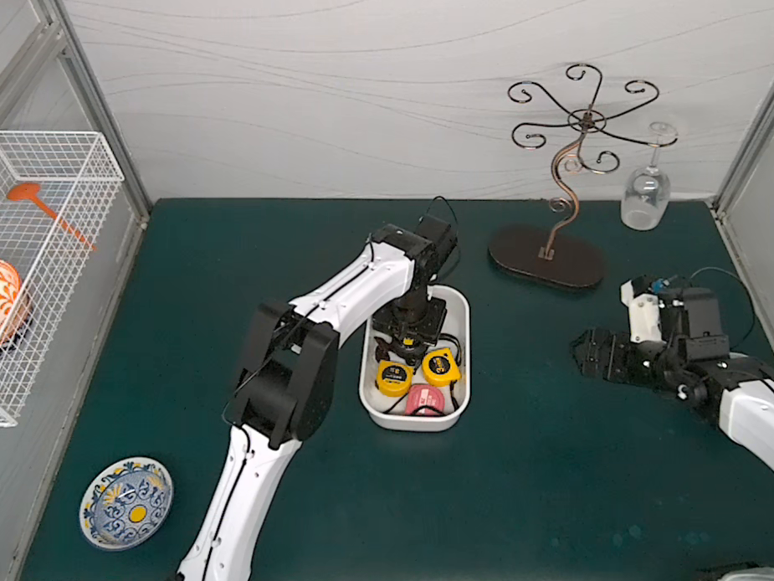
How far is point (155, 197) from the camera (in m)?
1.246
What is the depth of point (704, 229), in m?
1.221
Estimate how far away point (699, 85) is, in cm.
107.7
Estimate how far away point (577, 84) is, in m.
0.956
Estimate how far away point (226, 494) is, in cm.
63.2
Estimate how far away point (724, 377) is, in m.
0.620
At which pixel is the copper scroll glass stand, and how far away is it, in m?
(525, 252), 1.136 m
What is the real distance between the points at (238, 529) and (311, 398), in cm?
16.8
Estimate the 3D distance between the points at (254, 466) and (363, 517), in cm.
27.9
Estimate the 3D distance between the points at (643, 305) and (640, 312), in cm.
1.9
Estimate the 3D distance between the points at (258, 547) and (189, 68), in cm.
75.0
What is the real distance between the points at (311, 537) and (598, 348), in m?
0.465
